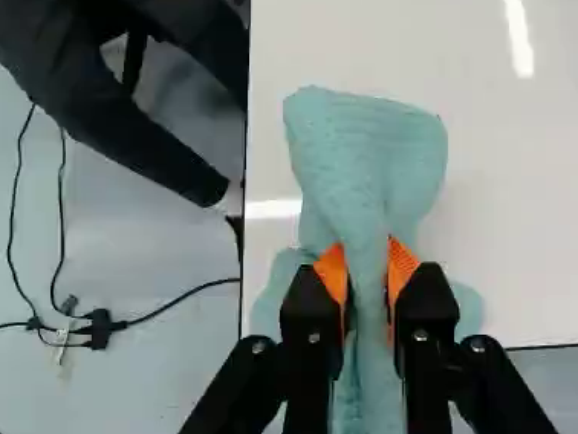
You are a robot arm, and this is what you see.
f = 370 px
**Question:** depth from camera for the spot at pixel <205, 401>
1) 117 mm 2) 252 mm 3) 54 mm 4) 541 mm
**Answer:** 1

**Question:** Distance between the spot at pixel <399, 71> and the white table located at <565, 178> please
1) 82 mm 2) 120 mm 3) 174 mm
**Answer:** 3

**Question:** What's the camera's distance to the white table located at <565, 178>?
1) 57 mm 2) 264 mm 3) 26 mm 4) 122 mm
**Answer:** 2

